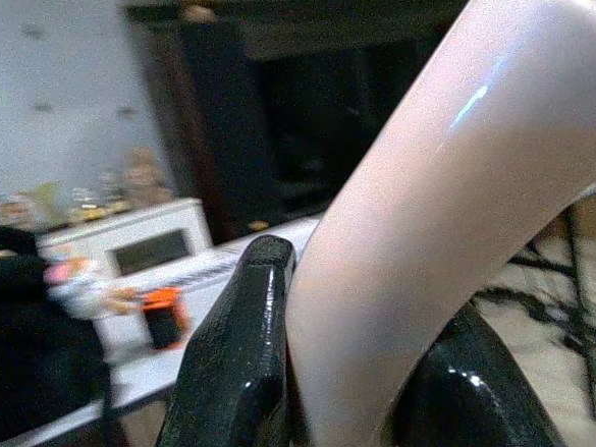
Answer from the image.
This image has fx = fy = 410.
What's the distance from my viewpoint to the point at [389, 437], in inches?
2.6 inches

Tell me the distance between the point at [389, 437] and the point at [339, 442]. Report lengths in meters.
0.009 meters

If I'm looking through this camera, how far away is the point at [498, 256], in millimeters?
57 millimeters

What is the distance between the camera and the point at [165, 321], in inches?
27.0 inches

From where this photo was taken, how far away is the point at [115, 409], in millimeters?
559 millimeters

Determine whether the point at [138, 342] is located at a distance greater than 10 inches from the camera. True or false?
true

